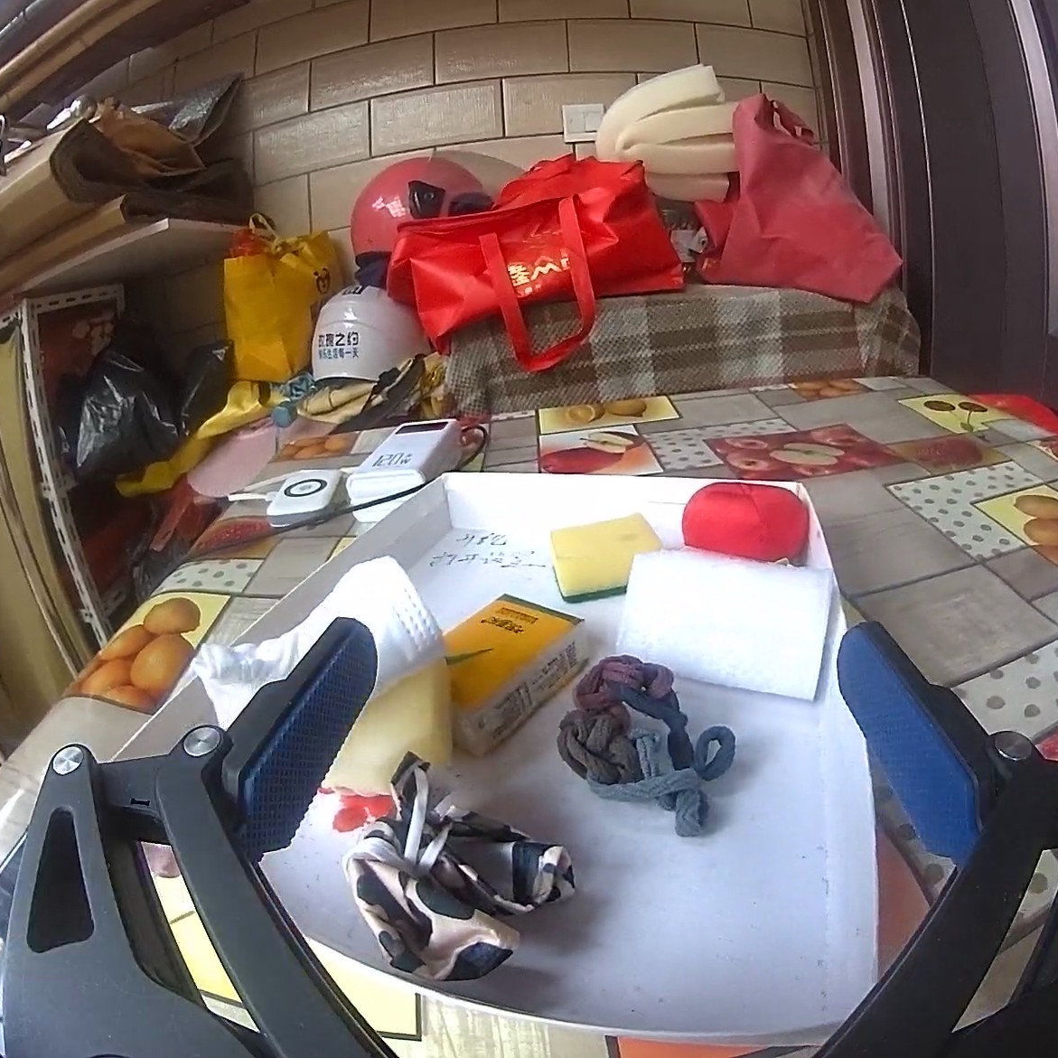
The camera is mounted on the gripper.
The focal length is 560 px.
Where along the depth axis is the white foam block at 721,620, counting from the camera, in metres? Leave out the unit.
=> 0.218
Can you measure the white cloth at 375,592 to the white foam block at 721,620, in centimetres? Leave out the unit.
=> 13.4
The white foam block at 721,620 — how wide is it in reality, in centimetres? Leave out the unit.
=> 5.3
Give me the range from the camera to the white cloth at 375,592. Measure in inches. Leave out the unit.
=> 6.1
